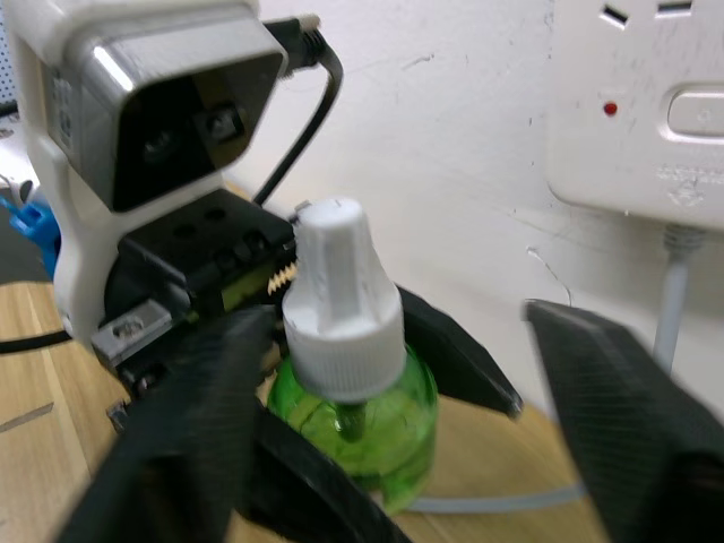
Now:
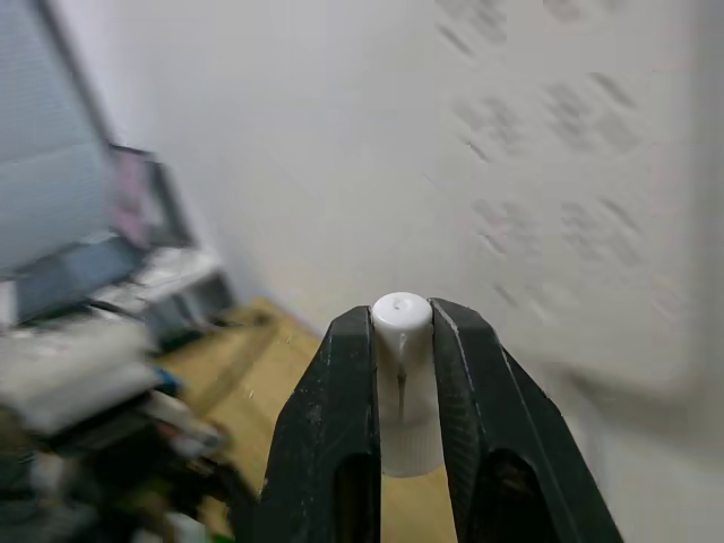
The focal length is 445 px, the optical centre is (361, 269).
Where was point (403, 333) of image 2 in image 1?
moved
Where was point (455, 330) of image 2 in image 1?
on the gripper
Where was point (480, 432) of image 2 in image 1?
on the gripper
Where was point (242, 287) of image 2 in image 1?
hidden
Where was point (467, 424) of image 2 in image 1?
on the gripper
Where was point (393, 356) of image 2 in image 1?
moved
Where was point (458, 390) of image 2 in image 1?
on the gripper
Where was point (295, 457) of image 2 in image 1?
on the gripper
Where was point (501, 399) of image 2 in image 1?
on the gripper
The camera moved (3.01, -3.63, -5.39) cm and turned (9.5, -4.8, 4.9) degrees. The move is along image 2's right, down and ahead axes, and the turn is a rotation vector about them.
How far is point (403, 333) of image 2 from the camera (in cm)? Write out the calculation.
Match in image 1: it moved, so can't triangulate
Estimated depth ≈ 9.2 cm
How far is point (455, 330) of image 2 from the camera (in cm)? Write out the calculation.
Match in image 1: it moves with the camera, so can't triangulate
Estimated depth ≈ 8.0 cm
